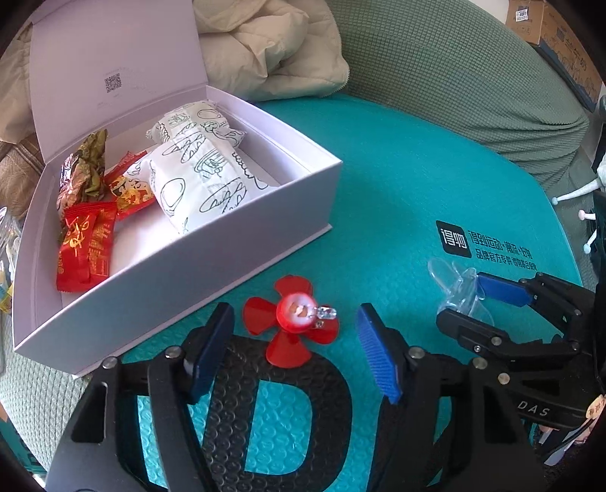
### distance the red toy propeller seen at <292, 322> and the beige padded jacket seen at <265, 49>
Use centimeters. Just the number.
31.1

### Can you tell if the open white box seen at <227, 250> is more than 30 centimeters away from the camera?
no

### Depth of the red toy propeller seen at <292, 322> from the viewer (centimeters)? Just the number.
10.6

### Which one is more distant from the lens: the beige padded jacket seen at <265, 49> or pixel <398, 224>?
beige padded jacket seen at <265, 49>

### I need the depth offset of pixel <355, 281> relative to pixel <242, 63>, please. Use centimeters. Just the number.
-7.3

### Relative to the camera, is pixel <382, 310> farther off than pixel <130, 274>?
yes

